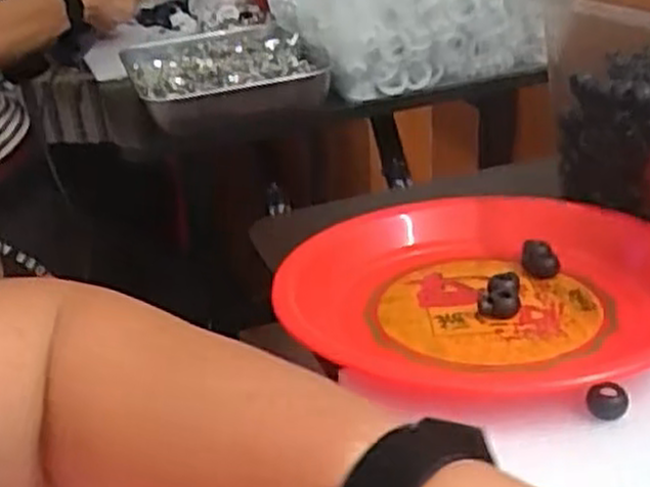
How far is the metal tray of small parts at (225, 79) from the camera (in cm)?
88.7
